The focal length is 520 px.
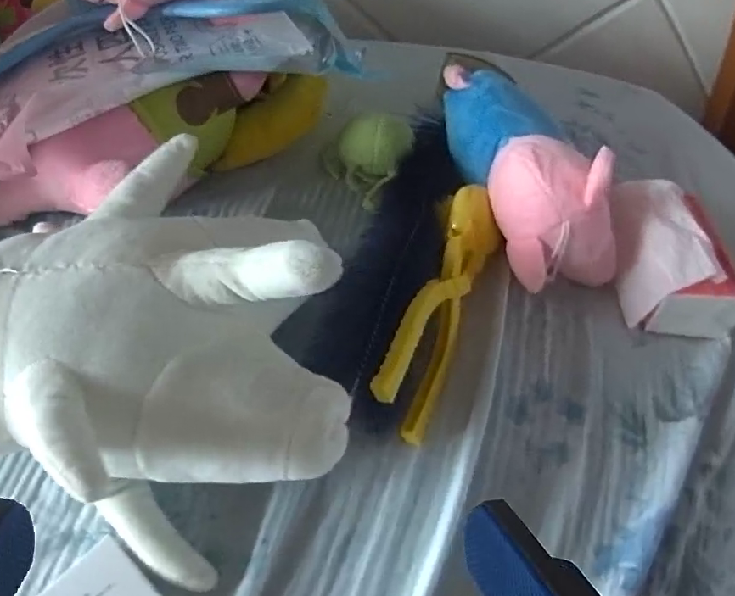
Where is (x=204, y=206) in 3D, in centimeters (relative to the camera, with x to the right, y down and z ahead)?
(-13.1, -7.7, 41.0)

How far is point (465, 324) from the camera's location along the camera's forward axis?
0.337 meters

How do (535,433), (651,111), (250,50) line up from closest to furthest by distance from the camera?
(535,433) → (250,50) → (651,111)

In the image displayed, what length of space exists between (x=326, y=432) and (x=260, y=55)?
0.842 ft

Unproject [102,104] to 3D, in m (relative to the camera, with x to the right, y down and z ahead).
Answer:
(-0.174, -0.139, 0.310)

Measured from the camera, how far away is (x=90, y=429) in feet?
0.618

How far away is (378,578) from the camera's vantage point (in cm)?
23.7

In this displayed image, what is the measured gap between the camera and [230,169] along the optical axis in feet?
1.437

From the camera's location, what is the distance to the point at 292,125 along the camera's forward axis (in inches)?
16.73

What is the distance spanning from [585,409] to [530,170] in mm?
151

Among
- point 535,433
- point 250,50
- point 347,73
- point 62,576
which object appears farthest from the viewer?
point 347,73

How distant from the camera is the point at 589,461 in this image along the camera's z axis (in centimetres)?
28.5

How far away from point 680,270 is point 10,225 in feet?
1.784

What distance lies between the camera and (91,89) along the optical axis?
0.993ft

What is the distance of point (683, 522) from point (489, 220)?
0.237 metres

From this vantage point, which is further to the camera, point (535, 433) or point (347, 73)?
point (347, 73)

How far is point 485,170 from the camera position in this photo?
37.0 cm

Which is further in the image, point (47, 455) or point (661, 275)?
point (661, 275)

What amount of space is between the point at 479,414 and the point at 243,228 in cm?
17.1

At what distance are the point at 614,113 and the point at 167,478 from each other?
2.027 feet

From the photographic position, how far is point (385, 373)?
267 millimetres

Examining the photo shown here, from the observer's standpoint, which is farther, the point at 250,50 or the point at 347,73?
the point at 347,73

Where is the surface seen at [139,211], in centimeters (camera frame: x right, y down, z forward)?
(-12.8, -5.2, 27.7)
